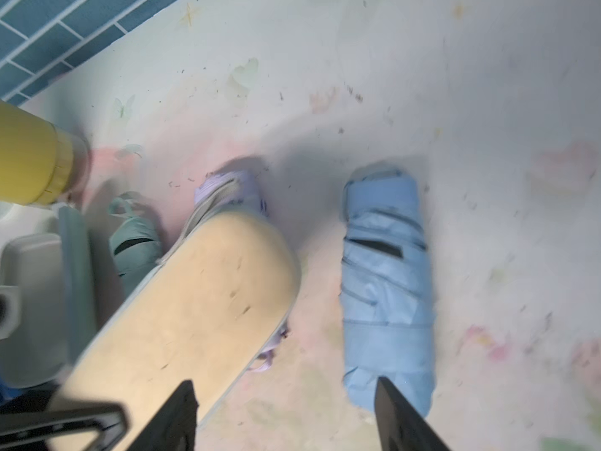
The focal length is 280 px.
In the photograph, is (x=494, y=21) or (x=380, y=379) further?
(x=494, y=21)

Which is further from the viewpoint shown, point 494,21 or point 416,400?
point 494,21

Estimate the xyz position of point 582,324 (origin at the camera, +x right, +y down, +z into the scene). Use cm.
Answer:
(18.4, 6.1, 20.2)

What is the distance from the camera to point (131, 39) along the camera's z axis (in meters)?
0.403

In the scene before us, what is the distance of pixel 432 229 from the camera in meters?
0.238

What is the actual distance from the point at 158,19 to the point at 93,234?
297mm

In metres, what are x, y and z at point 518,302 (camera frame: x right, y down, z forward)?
(0.153, 0.051, 0.213)

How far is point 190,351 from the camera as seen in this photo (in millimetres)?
145

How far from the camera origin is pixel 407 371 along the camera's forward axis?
18.9cm

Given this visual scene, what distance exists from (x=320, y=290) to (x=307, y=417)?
101 mm

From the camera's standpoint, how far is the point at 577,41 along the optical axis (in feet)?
0.756

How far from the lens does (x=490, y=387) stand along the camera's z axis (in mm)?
210

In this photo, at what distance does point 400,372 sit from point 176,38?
0.437m

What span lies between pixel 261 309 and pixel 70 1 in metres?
0.503

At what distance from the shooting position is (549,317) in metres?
0.207

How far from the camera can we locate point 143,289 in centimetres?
14.3

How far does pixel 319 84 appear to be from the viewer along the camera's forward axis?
29.3cm

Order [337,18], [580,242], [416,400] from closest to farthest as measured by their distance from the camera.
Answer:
[416,400] → [580,242] → [337,18]

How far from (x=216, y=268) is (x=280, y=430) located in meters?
0.186

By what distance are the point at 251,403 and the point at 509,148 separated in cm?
29.5

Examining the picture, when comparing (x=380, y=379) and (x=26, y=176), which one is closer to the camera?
(x=380, y=379)

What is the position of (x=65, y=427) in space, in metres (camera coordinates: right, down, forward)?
(-0.119, 0.095, 0.133)

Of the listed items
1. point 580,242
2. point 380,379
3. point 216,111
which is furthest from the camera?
point 216,111
